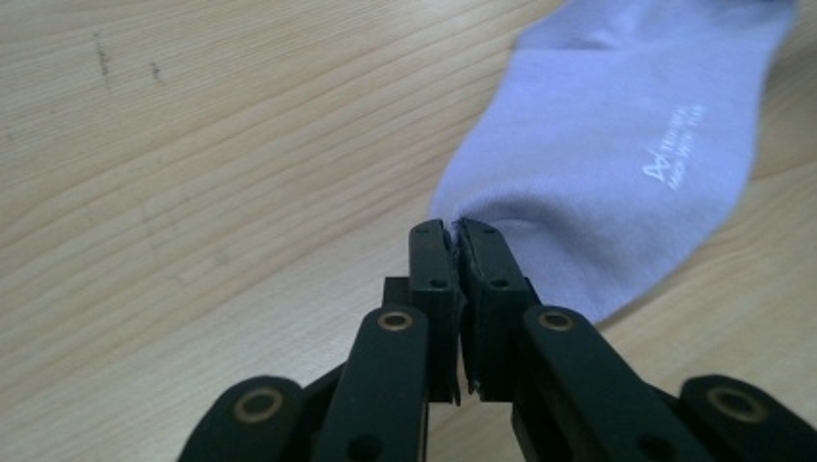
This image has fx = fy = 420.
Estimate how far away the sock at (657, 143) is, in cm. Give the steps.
Real size ≈ 9.7 cm
Edges: (511, 60), (740, 191)
Size in the image = √((740 − 511)² + (191 − 60)²) = 264 px
Distance from the camera = focal length × real size / size in the image = 420 × 9.7 / 264 = 15.4 cm
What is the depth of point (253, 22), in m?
0.198
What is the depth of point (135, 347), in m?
0.140
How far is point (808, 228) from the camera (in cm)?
14.9
